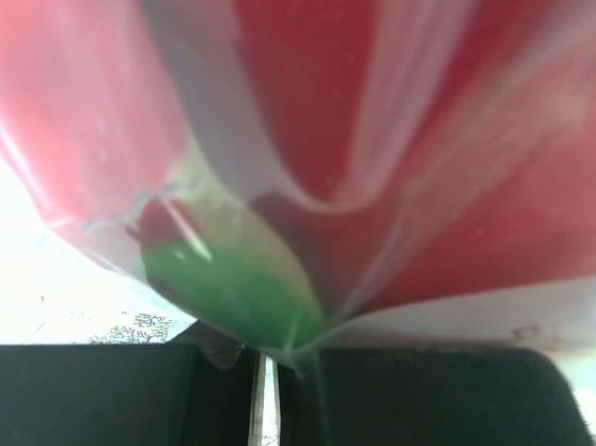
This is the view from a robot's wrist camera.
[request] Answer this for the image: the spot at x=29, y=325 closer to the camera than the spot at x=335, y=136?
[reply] no
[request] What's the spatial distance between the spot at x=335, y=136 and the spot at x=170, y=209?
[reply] Straight-line distance, the spot at x=335, y=136 to the spot at x=170, y=209: 0.060 m.
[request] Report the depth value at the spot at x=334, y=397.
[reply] The spot at x=334, y=397 sits 0.032 m from the camera.
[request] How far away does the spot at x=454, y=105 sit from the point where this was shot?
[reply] From the lens, the spot at x=454, y=105 is about 0.125 m away.
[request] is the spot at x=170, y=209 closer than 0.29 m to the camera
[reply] yes
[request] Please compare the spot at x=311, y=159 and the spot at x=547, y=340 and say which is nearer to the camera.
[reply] Of the spot at x=311, y=159 and the spot at x=547, y=340, nearest the camera position is the spot at x=311, y=159.
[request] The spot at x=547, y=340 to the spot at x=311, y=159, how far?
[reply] A straight line from the spot at x=547, y=340 to the spot at x=311, y=159 would be 0.123 m long.
